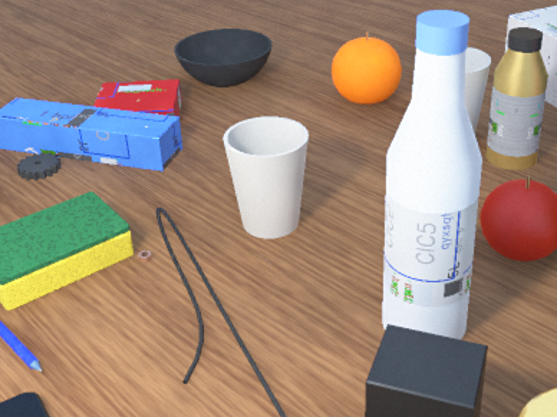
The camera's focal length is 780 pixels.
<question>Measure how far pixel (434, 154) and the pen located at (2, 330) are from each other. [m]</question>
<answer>0.333 m</answer>
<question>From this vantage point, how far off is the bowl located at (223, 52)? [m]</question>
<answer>0.967 m</answer>
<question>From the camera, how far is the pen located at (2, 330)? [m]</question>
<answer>0.574 m</answer>
